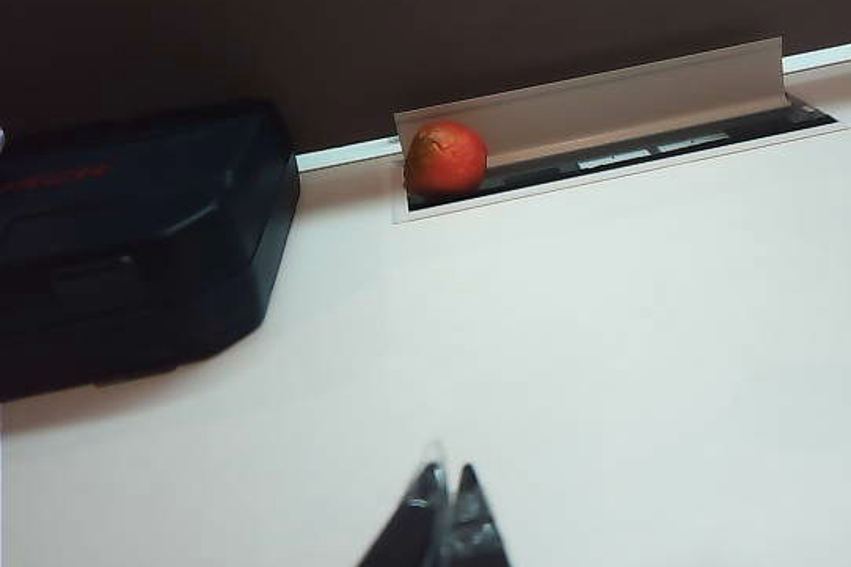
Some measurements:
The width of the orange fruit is 6.8 cm.
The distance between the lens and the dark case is 39.6 cm.
